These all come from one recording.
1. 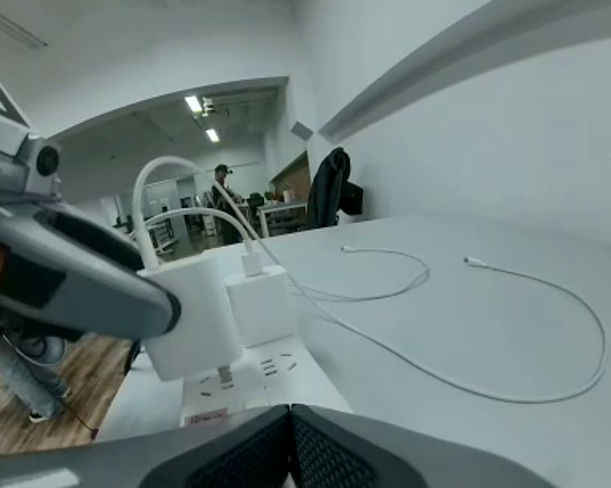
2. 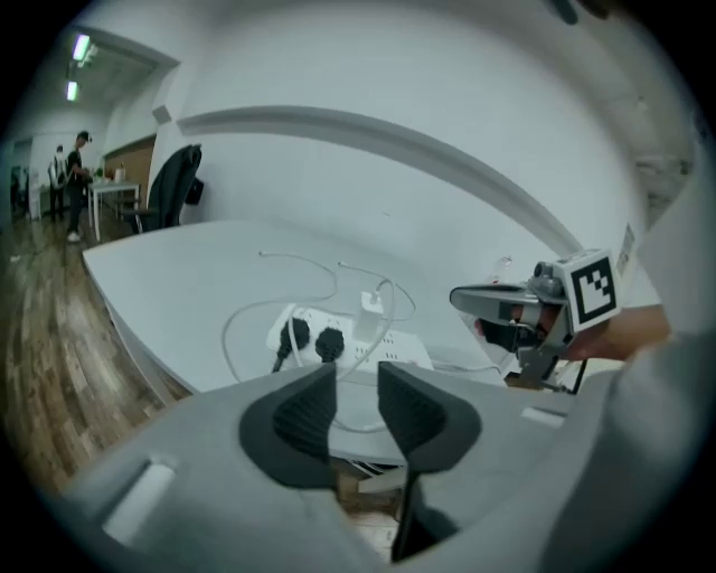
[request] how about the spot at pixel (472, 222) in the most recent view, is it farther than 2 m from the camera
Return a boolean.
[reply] False
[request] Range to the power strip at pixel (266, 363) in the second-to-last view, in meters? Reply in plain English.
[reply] The power strip at pixel (266, 363) in the second-to-last view has a depth from the camera of 0.15 m.
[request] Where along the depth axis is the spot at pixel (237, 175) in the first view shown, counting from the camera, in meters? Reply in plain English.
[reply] The spot at pixel (237, 175) in the first view shown sits 5.31 m from the camera.
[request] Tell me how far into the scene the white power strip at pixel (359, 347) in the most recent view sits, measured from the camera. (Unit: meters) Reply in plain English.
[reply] The range from the camera to the white power strip at pixel (359, 347) in the most recent view is 0.22 m.
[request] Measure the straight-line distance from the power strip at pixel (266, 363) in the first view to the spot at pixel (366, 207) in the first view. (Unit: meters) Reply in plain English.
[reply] Between the power strip at pixel (266, 363) in the first view and the spot at pixel (366, 207) in the first view, the distance is 2.13 m.
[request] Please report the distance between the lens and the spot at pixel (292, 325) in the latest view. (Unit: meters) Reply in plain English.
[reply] The depth at the spot at pixel (292, 325) in the latest view is 0.18 m.
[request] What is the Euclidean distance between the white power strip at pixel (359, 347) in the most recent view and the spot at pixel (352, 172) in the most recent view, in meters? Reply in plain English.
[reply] Taking depth into account, the white power strip at pixel (359, 347) in the most recent view and the spot at pixel (352, 172) in the most recent view are 1.16 m apart.
